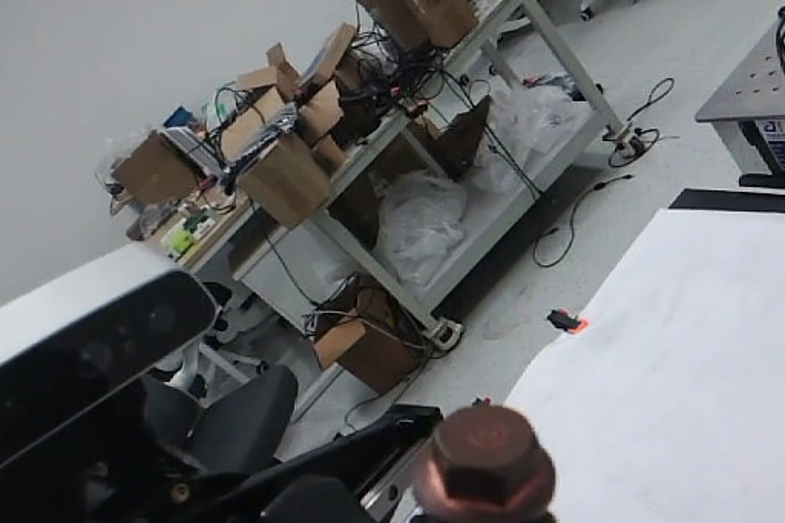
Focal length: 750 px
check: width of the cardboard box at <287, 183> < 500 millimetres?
yes
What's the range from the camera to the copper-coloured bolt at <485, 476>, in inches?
4.0 inches
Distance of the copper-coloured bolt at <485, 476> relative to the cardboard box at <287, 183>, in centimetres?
229.7 centimetres
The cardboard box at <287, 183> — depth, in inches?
89.5 inches
